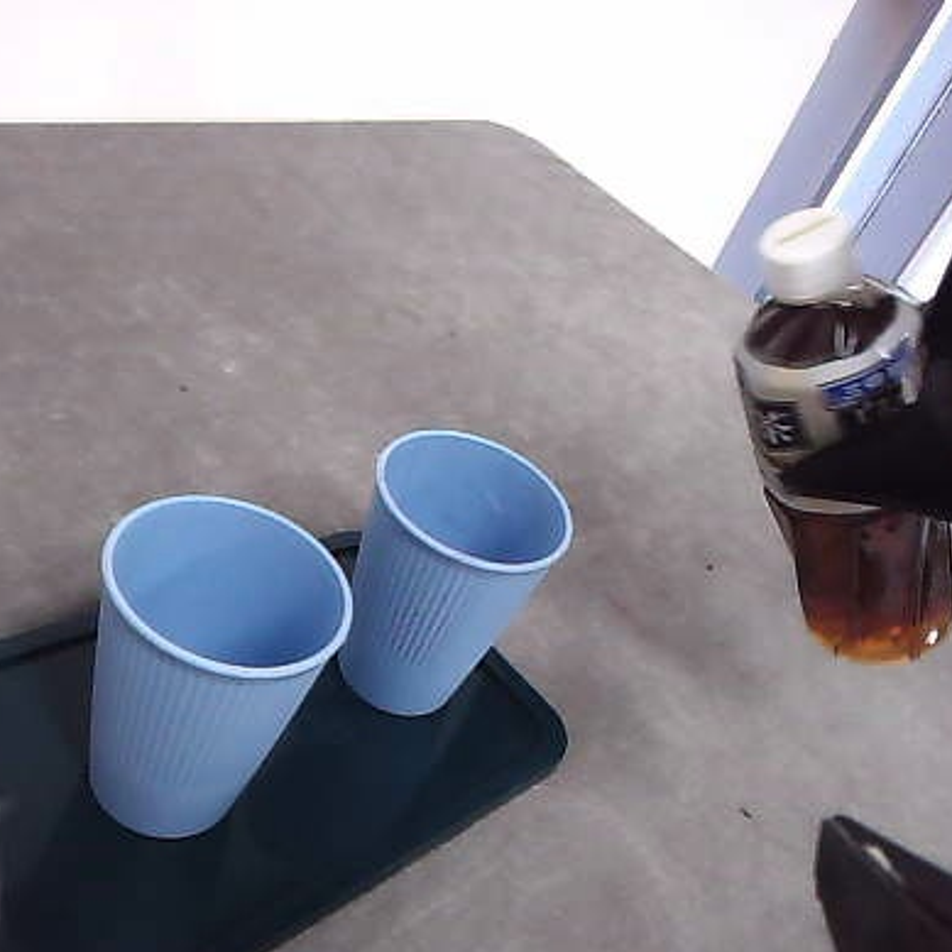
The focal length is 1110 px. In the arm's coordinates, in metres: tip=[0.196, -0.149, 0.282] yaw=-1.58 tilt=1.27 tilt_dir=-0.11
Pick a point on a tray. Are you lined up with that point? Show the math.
Tray: pixel (123, 923)
Going straight down, the gripper lands: below the picture
Error right in the picture ~ -0.031 m
Error up in the picture ~ 0.151 m
Picture right, in the arm's axes = (cos(yaw), sin(yaw)) = (cos(-1.58), sin(-1.58)) = (-0.009, -1.000)
Picture up, in the arm's axes = (-sin(yaw), cos(yaw)) = (1.000, -0.009)
Move = error right * picture right + error up * picture up = -0.031 * (-0.009, -1.000) + 0.151 * (1.000, -0.009) = (0.151, 0.030) m
New position = tip + move = (0.196, -0.149) + (0.151, 0.030) = (0.347, -0.119) m
Length of the move = sqrt(0.151**2 + 0.030**2) = 0.154 m
Lined up (within 0.02 m)? 0.154 >= 0.02, so no
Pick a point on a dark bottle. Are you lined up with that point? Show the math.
Dark bottle: pixel (828, 348)
Going straight down, the gripper lands: below the picture
Error right in the picture ~ 0.170 m
Error up in the picture ~ 0.293 m
Picture right, in the arm's axes = (cos(yaw), sin(yaw)) = (cos(-1.58), sin(-1.58)) = (-0.009, -1.000)
Picture up, in the arm's axes = (-sin(yaw), cos(yaw)) = (1.000, -0.009)
Move = error right * picture right + error up * picture up = 0.170 * (-0.009, -1.000) + 0.293 * (1.000, -0.009) = (0.291, -0.173) m
New position = tip + move = (0.196, -0.149) + (0.291, -0.173) = (0.487, -0.322) m
Length of the move = sqrt(0.291**2 + (-0.173)**2) = 0.339 m
Lined up (within 0.02 m)? 0.339 >= 0.02, so no
